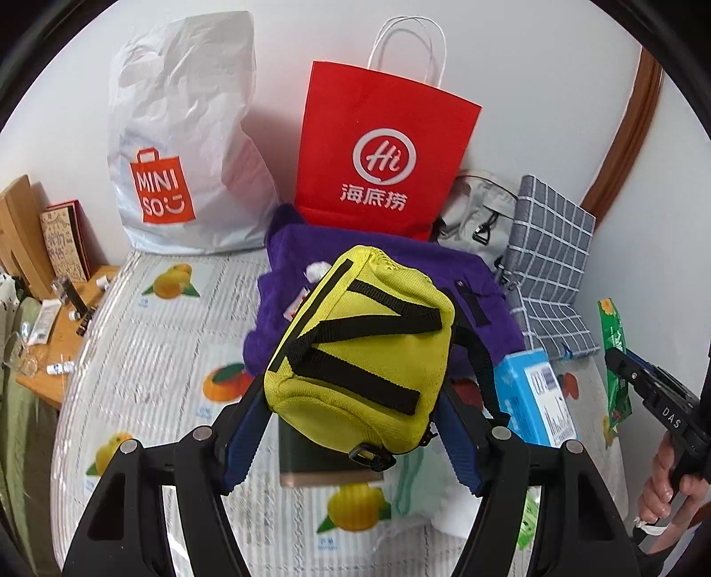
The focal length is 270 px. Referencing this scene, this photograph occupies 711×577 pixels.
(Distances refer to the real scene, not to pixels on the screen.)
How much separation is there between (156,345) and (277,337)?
155 millimetres

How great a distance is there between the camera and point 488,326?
38.4 centimetres

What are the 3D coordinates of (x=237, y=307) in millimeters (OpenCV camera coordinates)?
(-139, -1, 315)

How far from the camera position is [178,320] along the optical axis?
0.284 m

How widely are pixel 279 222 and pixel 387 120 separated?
21.0cm

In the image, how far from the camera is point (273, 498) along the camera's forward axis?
7.79 inches

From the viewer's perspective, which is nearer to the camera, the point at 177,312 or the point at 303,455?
the point at 303,455

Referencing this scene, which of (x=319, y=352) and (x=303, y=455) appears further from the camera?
(x=303, y=455)

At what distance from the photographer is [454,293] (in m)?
0.413

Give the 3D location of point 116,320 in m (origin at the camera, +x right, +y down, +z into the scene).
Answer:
(-0.303, 0.016, 0.256)

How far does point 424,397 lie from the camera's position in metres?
0.100

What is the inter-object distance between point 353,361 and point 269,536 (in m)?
0.206

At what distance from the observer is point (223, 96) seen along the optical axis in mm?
186

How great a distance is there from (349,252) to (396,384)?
8.0 centimetres

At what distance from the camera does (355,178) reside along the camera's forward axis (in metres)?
0.350

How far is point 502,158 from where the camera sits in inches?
17.16

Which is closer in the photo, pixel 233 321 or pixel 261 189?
pixel 233 321

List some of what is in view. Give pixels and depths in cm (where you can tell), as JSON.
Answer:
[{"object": "bed", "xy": [147, 337], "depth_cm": 25.9}, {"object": "cluttered wooden nightstand", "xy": [62, 337]}]
